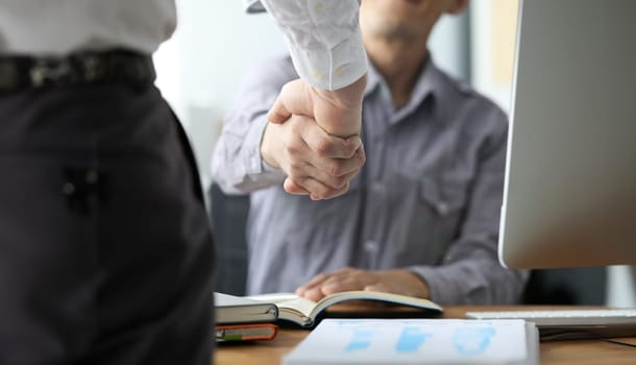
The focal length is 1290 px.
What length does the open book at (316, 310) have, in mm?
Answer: About 275 mm, I think.
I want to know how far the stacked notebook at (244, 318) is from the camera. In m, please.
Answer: I'd say 1.69 m.
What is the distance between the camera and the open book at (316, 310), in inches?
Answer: 71 in, roughly.
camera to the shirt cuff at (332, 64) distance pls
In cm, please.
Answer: Approximately 148 cm.
